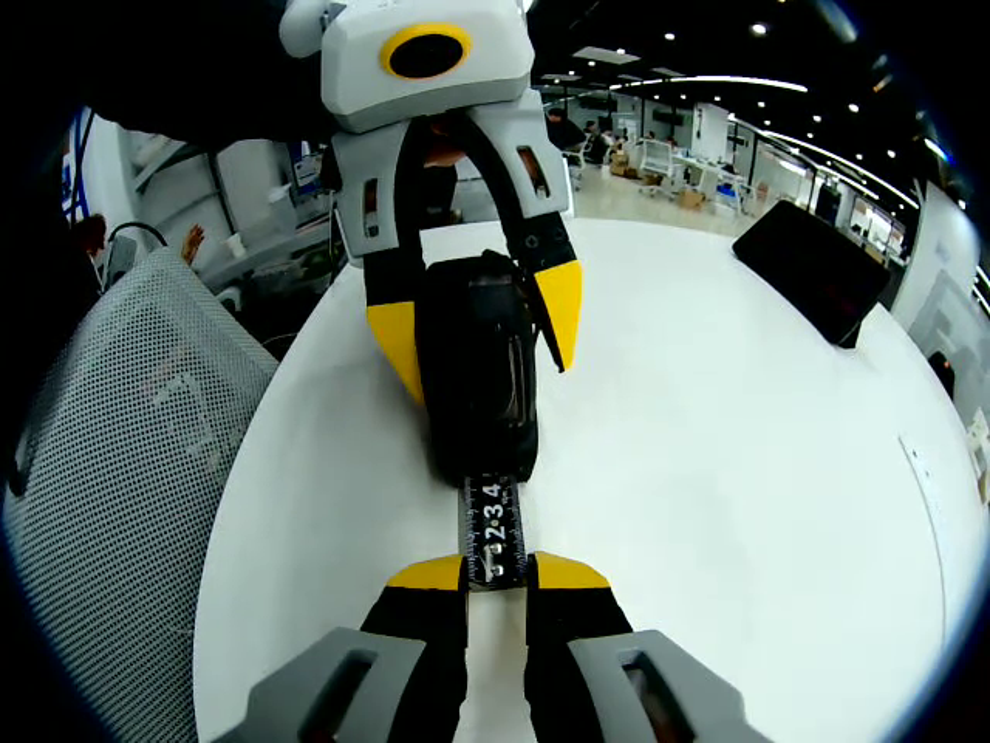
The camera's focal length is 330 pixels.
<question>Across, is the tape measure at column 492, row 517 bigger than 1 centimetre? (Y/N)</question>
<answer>Y.</answer>
